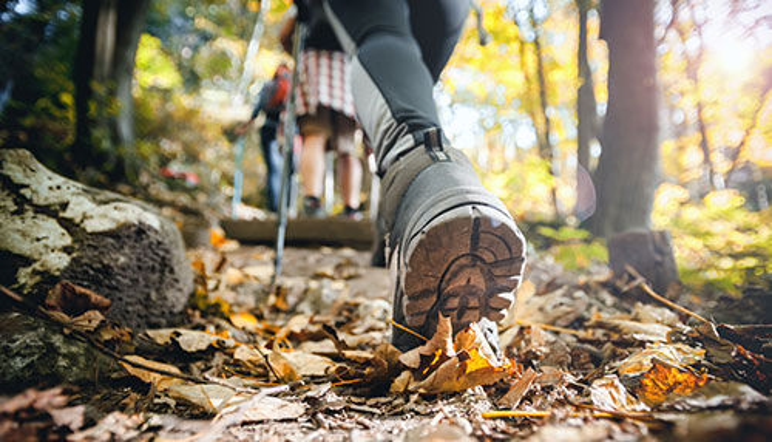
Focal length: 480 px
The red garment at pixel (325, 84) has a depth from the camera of 2.164 meters.
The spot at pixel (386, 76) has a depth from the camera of 0.969 meters.
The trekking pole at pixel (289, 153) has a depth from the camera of 1.631 meters.
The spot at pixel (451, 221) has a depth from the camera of 0.757 meters.
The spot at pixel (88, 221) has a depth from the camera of 0.973 meters.
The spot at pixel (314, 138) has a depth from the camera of 2.234 meters.
